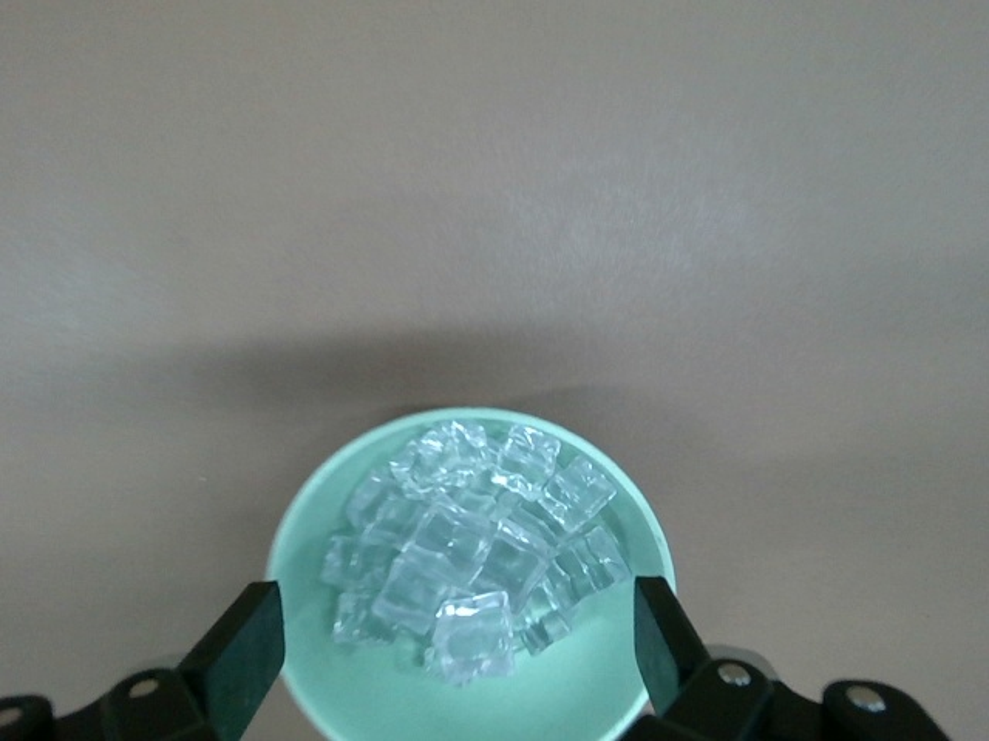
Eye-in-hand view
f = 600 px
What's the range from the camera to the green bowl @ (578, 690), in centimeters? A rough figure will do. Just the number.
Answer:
22
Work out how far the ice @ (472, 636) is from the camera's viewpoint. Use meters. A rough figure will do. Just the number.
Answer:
0.23
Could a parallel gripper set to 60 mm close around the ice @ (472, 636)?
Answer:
yes
